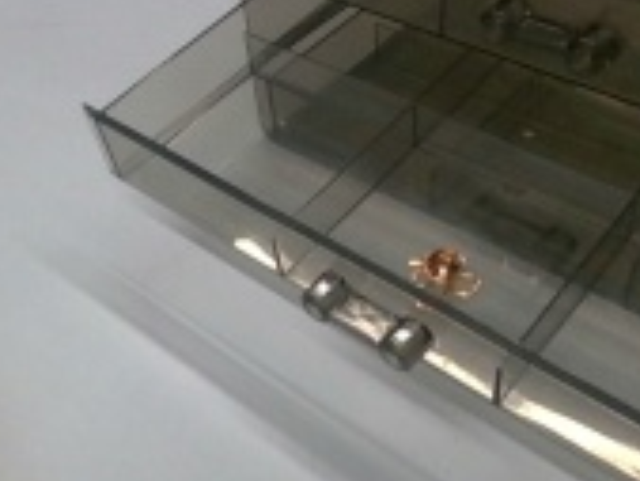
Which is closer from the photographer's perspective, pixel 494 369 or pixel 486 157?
pixel 494 369

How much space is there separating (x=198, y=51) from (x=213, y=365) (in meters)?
0.10

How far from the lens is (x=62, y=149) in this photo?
0.34m

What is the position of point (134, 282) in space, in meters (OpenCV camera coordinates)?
(-0.065, 0.015, 0.284)

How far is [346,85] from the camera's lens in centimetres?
29.0

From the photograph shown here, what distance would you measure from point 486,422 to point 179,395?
0.09 metres

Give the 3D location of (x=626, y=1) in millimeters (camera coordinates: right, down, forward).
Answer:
(72, -56, 201)

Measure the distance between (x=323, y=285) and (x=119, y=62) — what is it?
218 mm

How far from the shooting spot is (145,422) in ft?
0.80

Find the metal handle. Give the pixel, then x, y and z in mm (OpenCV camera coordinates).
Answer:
(357, 320), at (9, 20, 209)

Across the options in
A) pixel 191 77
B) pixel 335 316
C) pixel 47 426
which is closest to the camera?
pixel 335 316

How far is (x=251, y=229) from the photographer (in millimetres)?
229

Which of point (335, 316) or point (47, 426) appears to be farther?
point (47, 426)

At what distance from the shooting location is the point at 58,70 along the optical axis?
15.05 inches

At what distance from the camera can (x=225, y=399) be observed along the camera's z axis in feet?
0.81

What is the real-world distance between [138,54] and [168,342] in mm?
174

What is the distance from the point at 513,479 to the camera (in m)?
0.22

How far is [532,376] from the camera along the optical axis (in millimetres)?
181
